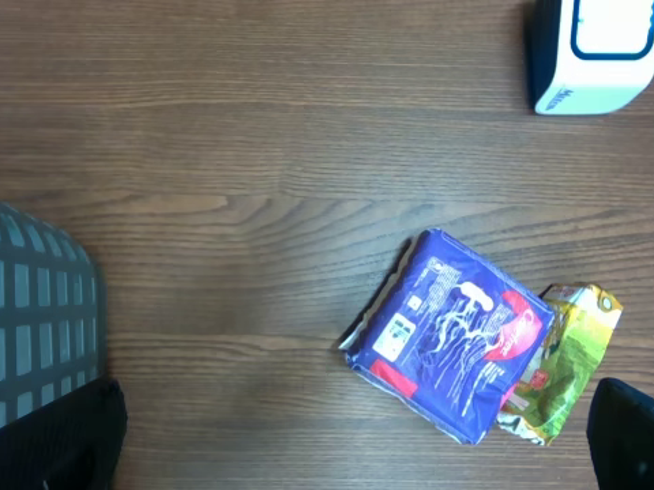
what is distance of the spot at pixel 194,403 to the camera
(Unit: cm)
The depth is 38.7 cm.
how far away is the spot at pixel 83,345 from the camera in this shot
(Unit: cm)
Depth: 32.5 cm.
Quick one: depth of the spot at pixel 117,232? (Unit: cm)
It's about 40.2 cm away.
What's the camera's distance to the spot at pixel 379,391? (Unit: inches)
15.3 in from the camera.
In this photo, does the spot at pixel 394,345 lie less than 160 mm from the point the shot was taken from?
no
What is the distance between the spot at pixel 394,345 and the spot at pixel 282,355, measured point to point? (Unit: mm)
Somewhere around 109 mm.
